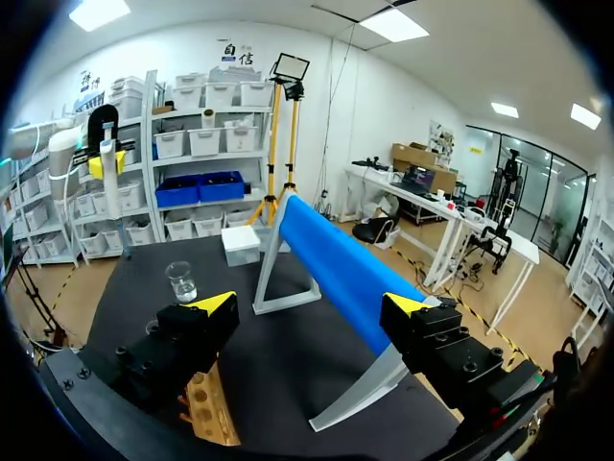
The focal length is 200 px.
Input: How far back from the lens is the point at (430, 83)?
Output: 2.67 metres
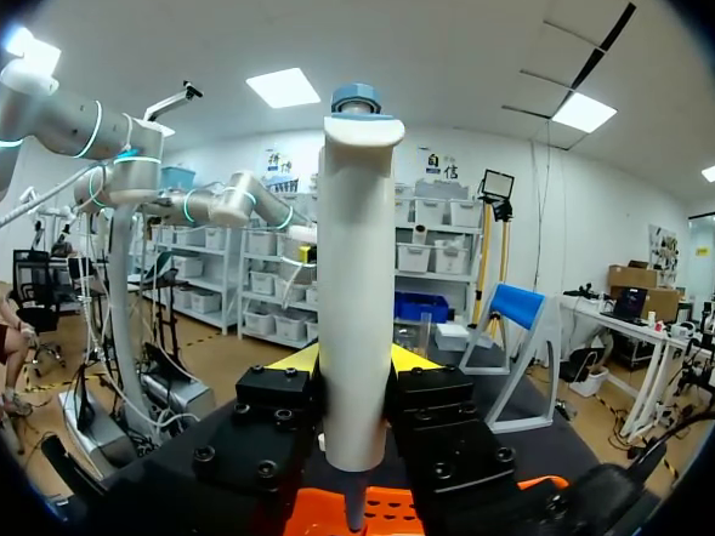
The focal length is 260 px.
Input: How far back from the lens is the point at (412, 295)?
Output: 2.63 metres
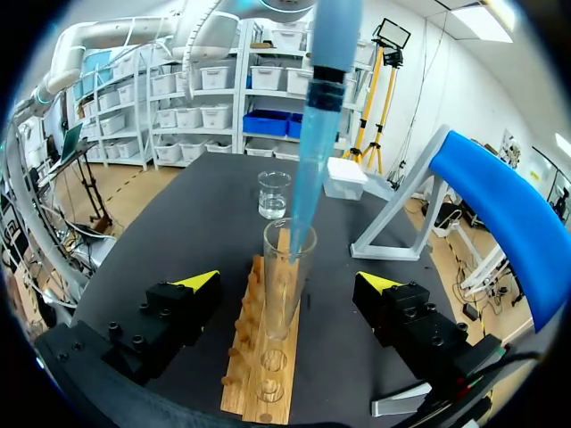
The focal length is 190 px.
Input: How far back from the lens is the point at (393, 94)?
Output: 1.71 metres
